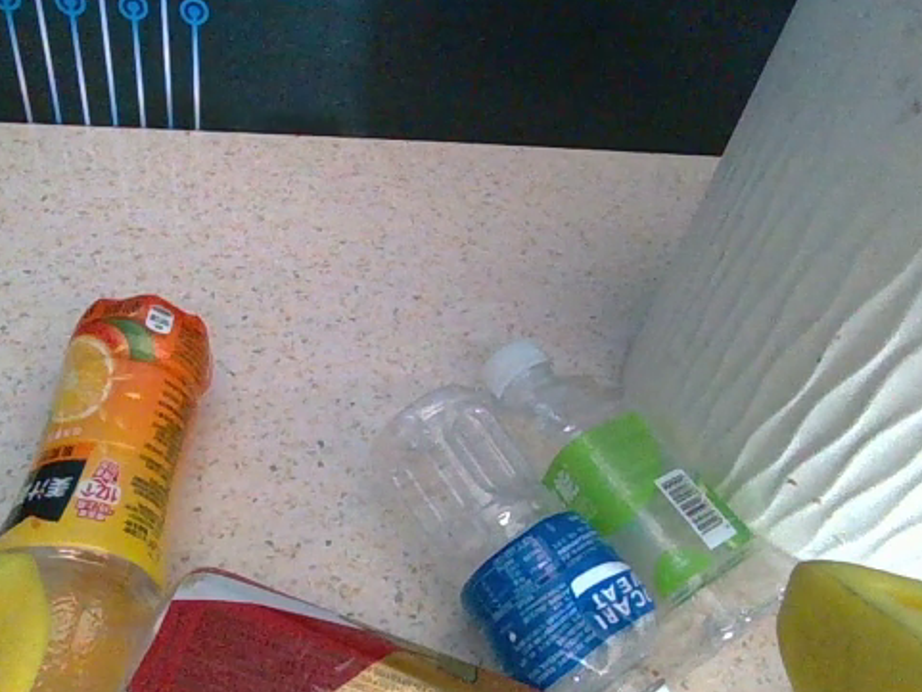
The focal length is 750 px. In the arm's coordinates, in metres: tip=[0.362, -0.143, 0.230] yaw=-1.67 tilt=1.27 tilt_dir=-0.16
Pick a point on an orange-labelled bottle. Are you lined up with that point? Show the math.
Orange-labelled bottle: at (114, 420)
Going straight down, the gripper lands: below the image
Offset right in the image ~ -0.088 m
Offset up in the image ~ 0.134 m
Image right, in the arm's axes = (cos(yaw), sin(yaw)) = (cos(-1.67), sin(-1.67)) = (-0.099, -0.995)
Image up, in the arm's axes = (-sin(yaw), cos(yaw)) = (0.995, -0.099)
Move = offset right * image right + offset up * image up = -0.088 * (-0.099, -0.995) + 0.134 * (0.995, -0.099) = (0.142, 0.074) m
New position = tip + move = (0.362, -0.143) + (0.142, 0.074) = (0.504, -0.069) m
Length of the move = sqrt(0.142**2 + 0.074**2) = 0.160 m
Lined up (within 0.02 m)? 0.160 >= 0.02, so no
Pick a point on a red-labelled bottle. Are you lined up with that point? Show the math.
Red-labelled bottle: at (305, 689)
Going straight down, the gripper lands: below the image
Offset right in the image ~ -0.004 m
Offset up in the image ~ 0.041 m
Image right, in the arm's axes = (cos(yaw), sin(yaw)) = (cos(-1.67), sin(-1.67)) = (-0.099, -0.995)
Image up, in the arm's axes = (-sin(yaw), cos(yaw)) = (0.995, -0.099)
Move = offset right * image right + offset up * image up = -0.004 * (-0.099, -0.995) + 0.041 * (0.995, -0.099) = (0.041, 0.000) m
New position = tip + move = (0.362, -0.143) + (0.041, 0.000) = (0.403, -0.143) m
Length of the move = sqrt(0.041**2 + 0.000**2) = 0.041 m
Lined up (within 0.02 m)? 0.041 >= 0.02, so no
